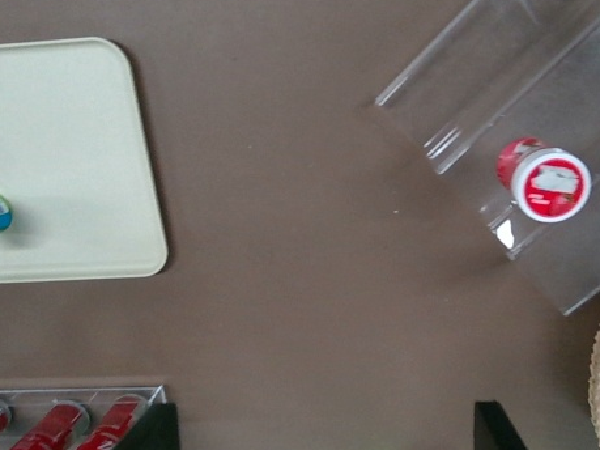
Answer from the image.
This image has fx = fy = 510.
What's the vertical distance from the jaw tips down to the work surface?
roughly 16.2 inches
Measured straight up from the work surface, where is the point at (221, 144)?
roughly 0.0 inches
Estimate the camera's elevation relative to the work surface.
roughly 21.3 inches
